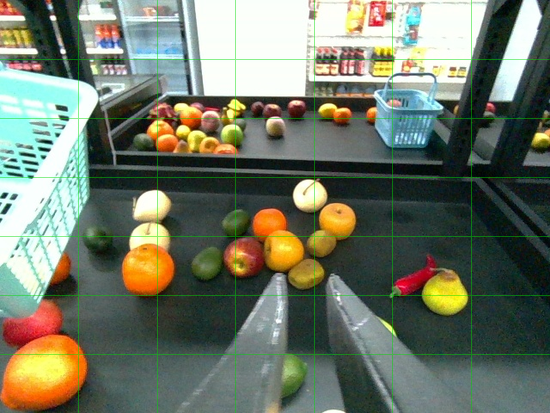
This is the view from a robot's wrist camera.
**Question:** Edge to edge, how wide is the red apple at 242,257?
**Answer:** approximately 79 mm

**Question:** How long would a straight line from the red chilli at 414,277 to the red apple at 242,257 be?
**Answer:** approximately 335 mm

